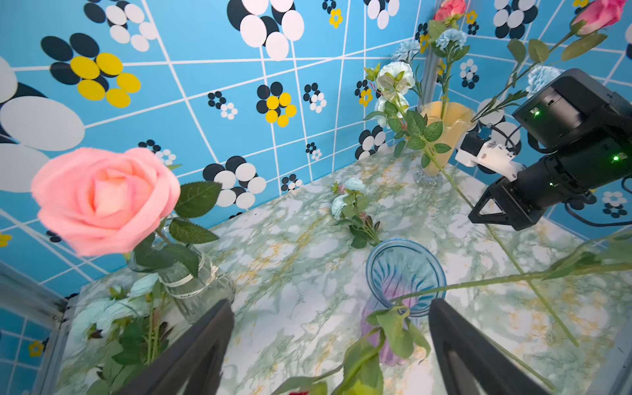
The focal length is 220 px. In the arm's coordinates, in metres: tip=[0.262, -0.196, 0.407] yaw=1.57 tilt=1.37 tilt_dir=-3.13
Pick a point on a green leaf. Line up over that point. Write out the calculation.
Green leaf: at (198, 194)
Going straight down, the gripper lands: below the picture
Error right in the picture ≈ -0.118 m
Error up in the picture ≈ 0.110 m
Picture right, in the arm's axes = (cos(yaw), sin(yaw)) = (cos(1.57), sin(1.57)) = (0.001, 1.000)
Picture up, in the arm's axes = (-sin(yaw), cos(yaw)) = (-1.000, 0.001)
Move = error right · picture right + error up · picture up = -0.118 · (0.001, 1.000) + 0.110 · (-1.000, 0.001) = (-0.110, -0.118) m
Target = tip + move = (0.262, -0.196) + (-0.110, -0.118) = (0.152, -0.314) m
Distance to move = √((-0.110)² + (-0.118)²) = 0.161 m
Lined up to begin with (within 0.02 m)? 0.161 ≥ 0.02, so no
